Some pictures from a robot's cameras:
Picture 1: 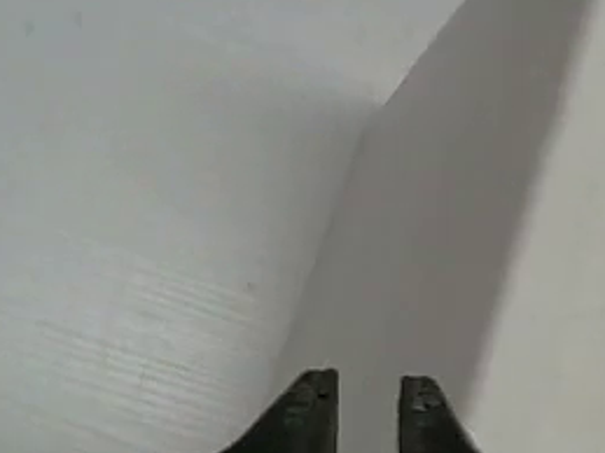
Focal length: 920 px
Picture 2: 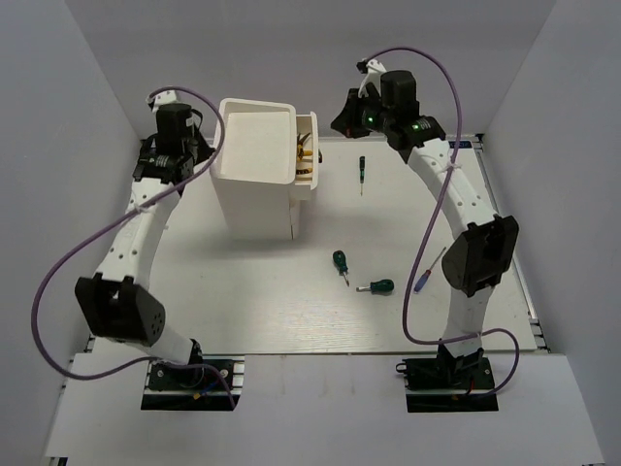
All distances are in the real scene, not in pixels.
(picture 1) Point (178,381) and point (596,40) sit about 29.1 cm from each other.
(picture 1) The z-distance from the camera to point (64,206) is 43.6 cm.
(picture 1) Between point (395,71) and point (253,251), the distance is 12.4 cm.
